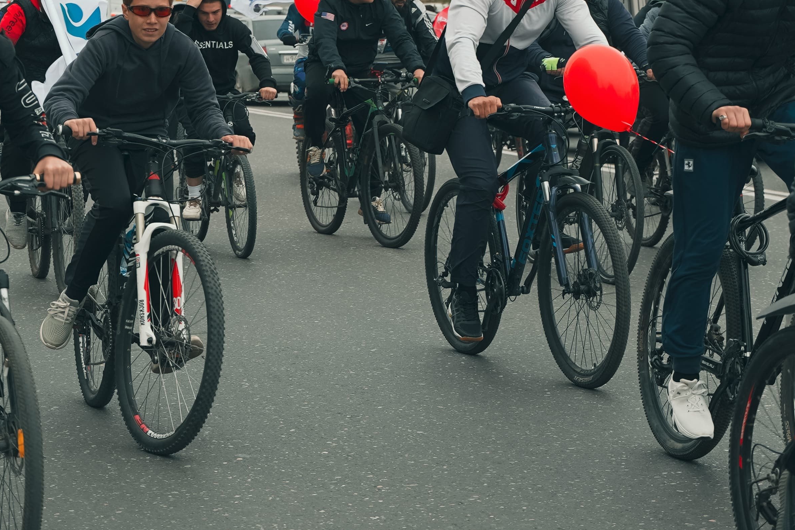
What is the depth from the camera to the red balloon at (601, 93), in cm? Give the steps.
Edge pixels: (602, 44), (602, 128)
True size across the line of sight: about 29.1 cm
Apparent size = 128 - 44 = 84 px
Focal length: about 1900 px
Depth = focal length * true size / apparent size = 1900 * 29.1 / 84 = 658.2 cm
